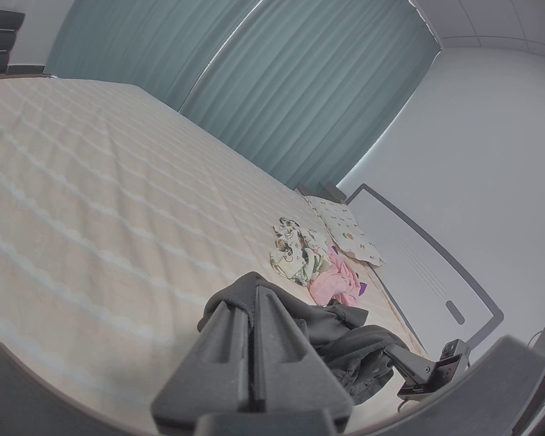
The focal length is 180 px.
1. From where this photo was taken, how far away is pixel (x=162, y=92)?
1.141 m
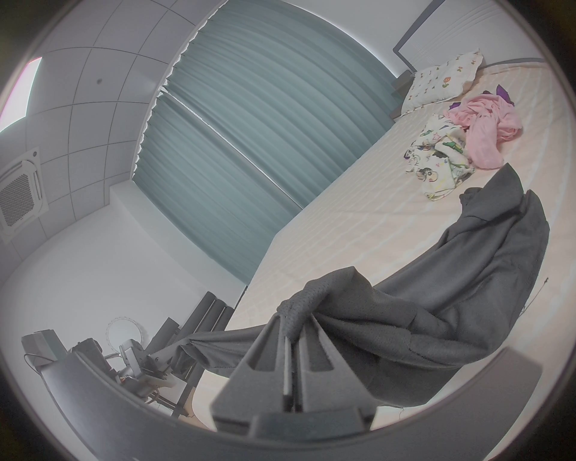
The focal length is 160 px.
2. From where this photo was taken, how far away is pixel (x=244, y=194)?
1.780 m
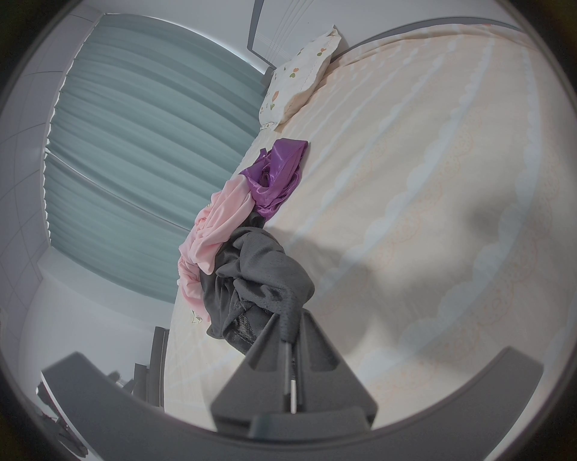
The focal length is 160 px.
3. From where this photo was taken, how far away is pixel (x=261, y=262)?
0.120 m
